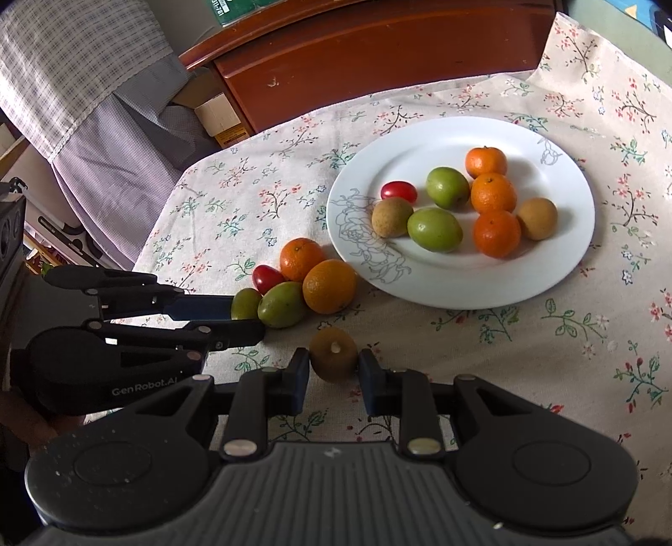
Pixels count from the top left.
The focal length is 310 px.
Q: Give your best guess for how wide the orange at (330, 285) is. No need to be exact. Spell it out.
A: Four centimetres.
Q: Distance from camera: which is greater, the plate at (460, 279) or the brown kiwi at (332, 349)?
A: The plate.
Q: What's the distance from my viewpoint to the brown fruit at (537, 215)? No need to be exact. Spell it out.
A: Fifteen centimetres.
